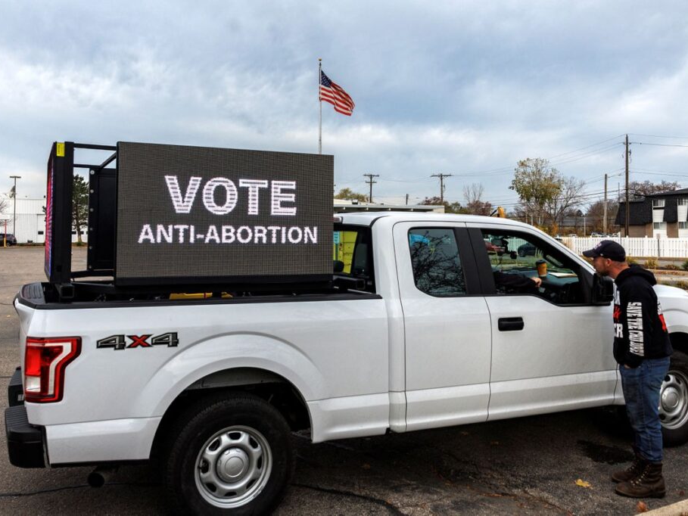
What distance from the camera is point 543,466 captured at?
4.48 m

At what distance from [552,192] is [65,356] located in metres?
50.0

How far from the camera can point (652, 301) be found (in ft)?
12.8

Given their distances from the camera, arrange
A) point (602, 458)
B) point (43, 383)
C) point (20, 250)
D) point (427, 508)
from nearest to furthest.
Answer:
point (43, 383) → point (427, 508) → point (602, 458) → point (20, 250)

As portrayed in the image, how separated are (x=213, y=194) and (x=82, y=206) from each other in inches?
2072

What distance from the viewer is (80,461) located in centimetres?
314

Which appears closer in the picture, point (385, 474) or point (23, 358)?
point (23, 358)

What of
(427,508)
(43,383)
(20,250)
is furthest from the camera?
(20,250)

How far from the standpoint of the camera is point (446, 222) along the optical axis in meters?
4.22

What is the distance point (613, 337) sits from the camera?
4545 millimetres

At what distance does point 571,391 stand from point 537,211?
5009 centimetres

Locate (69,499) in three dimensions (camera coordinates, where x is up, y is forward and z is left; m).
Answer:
(-1.57, 3.89, 1.78)

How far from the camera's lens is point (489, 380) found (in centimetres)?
406

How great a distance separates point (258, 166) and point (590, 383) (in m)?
2.94

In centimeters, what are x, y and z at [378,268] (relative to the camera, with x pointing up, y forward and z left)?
(-7, 396, -23)

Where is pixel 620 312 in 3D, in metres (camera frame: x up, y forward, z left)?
(-0.37, 4.00, -1.89)

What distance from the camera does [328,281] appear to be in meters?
3.87

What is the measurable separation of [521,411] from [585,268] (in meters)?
1.21

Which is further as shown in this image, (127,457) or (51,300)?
(51,300)

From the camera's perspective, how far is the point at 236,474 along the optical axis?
3406 millimetres

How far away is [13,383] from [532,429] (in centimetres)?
418

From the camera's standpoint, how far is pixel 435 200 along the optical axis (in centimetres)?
7418

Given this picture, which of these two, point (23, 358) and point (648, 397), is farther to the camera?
point (648, 397)
